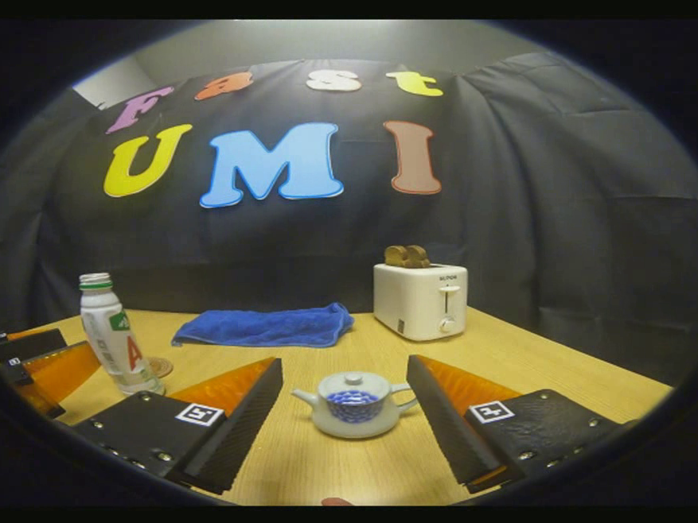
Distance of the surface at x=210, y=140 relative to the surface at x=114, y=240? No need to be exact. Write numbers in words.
forty-six centimetres
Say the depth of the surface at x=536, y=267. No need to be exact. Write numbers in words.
fifty-two centimetres
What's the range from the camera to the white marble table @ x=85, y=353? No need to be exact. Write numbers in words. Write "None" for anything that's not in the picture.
None
